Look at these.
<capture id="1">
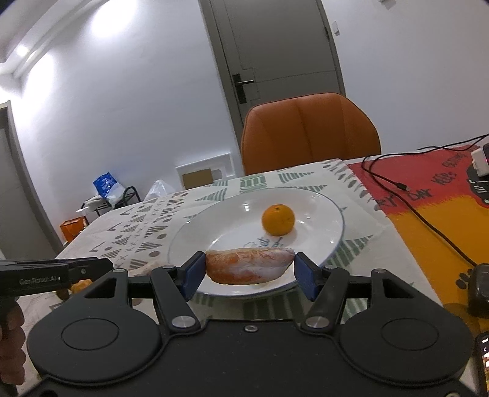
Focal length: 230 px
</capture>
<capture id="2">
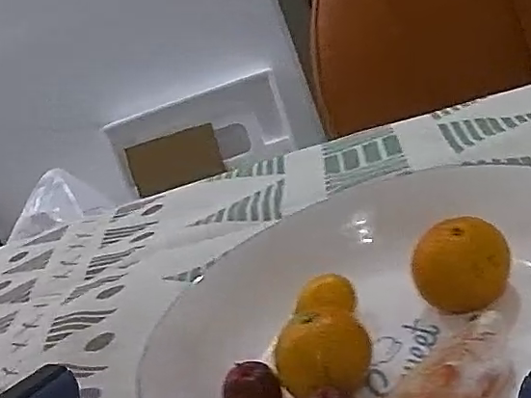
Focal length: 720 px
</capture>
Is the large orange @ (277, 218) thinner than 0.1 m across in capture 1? Yes
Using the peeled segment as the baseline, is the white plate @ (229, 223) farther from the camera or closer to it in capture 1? farther
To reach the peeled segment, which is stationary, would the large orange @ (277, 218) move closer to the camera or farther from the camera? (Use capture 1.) closer
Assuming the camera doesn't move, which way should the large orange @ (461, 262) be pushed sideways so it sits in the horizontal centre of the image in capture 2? left
